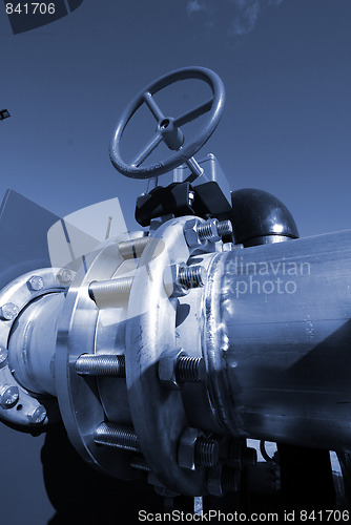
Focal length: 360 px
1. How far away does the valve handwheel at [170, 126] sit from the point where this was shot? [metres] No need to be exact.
0.70 m
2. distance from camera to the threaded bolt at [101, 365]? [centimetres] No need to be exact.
40 cm
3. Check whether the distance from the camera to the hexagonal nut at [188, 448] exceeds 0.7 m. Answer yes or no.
no
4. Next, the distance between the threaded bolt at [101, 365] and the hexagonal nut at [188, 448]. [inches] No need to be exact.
5 in
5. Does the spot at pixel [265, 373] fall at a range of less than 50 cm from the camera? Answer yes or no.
yes
